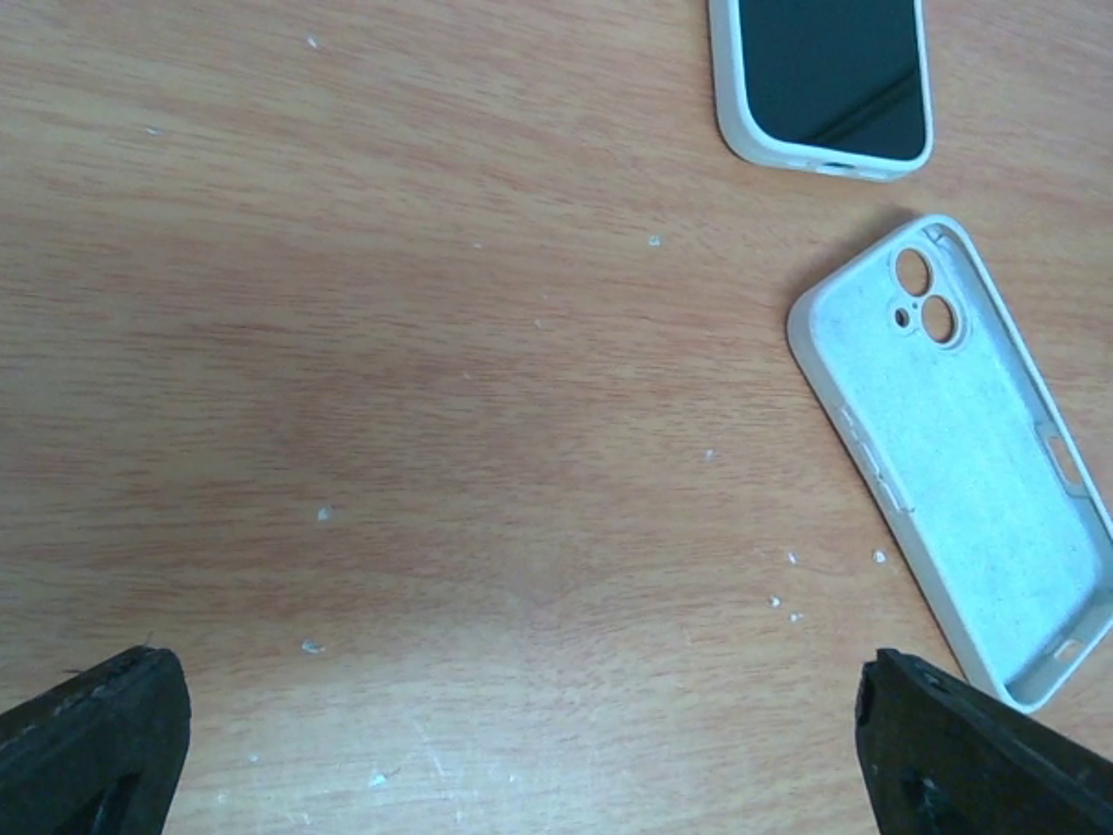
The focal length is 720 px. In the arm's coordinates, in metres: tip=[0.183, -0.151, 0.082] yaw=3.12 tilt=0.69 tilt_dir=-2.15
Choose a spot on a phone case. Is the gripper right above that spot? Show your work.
Phone case: pixel (951, 428)
Going straight down, the gripper lands at: (391, 618)
Gap right in the image ≈ 0.178 m
Gap up in the image ≈ 0.053 m
Image right, in the arm's axes = (cos(yaw), sin(yaw)) = (cos(3.12), sin(3.12)) = (-1.000, 0.022)
Image up, in the arm's axes = (-sin(yaw), cos(yaw)) = (-0.022, -1.000)
Move = gap right × image right + gap up × image up = 0.178 × (-1.000, 0.022) + 0.053 × (-0.022, -1.000) = (-0.179, -0.049) m
New position = tip + move = (0.183, -0.151) + (-0.179, -0.049) = (0.004, -0.200) m
Length of the move = √((-0.179)² + (-0.049)²) = 0.186 m
Lined up (within 0.02 m)? 0.186 ≥ 0.02, so no
